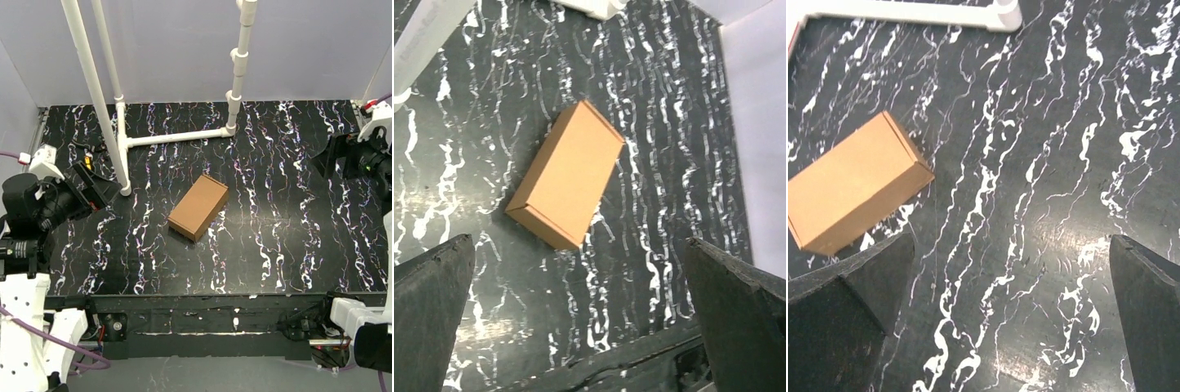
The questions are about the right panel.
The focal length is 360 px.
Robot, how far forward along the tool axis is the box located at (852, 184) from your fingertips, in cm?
21.8 centimetres
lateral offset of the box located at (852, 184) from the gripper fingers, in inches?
8.2 inches to the left
